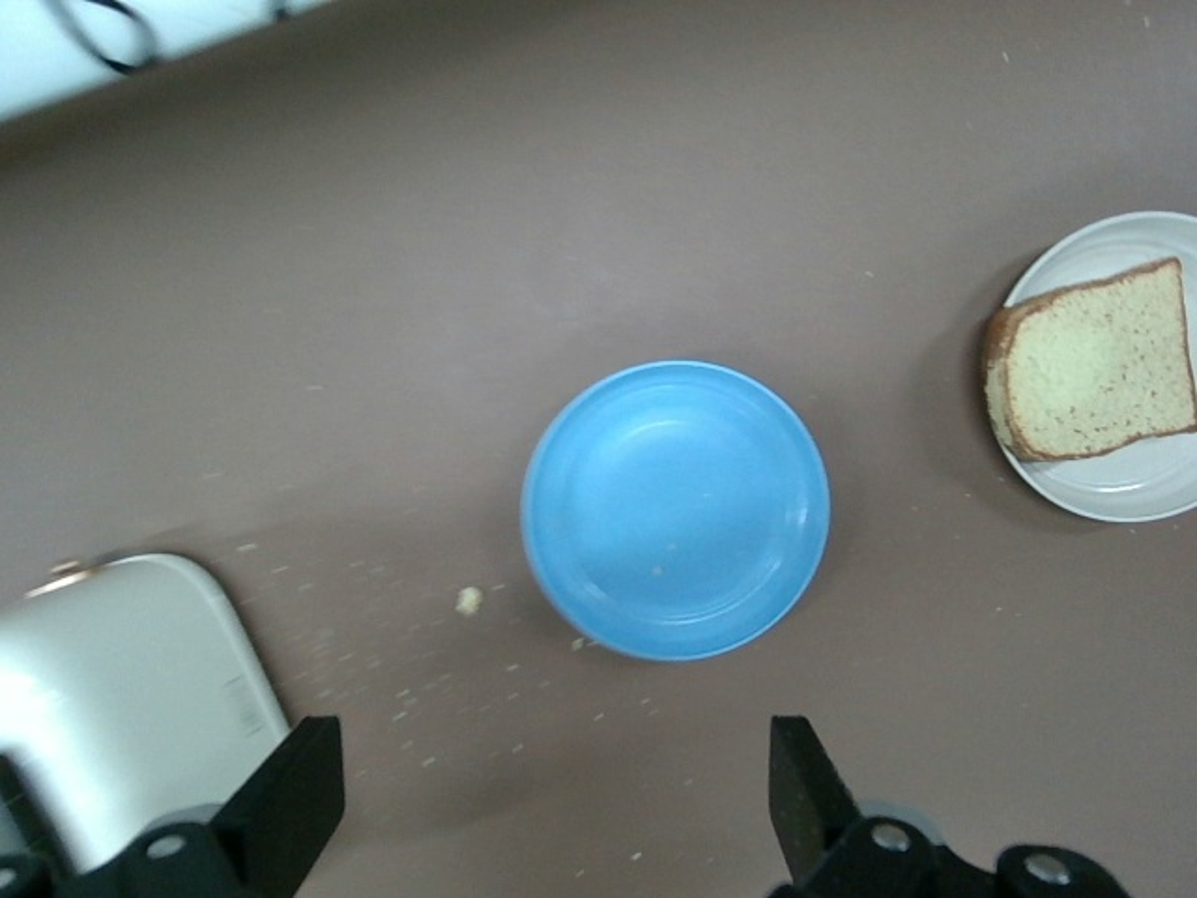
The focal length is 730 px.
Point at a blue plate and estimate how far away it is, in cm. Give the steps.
Position in the image: (679, 504)
Edge pixels: (522, 510), (829, 510)
Span in pixels = 829 - 522 = 307 px
Real span ≈ 20.2 cm
Distance from the camera = focal length * real span / span in pixels = 730 * 20.2 / 307 = 48.0 cm
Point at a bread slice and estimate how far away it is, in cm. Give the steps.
Position in the image: (1087, 360)
Edge pixels: (1071, 286), (1113, 449)
Span in pixels = sqrt((1113 - 1071)^2 + (449 - 286)^2) = 168 px
Real span ≈ 10.9 cm
Distance from the camera = focal length * real span / span in pixels = 730 * 10.9 / 168 = 47.4 cm
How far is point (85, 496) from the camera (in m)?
0.50
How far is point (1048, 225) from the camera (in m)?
0.48
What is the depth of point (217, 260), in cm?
47.8
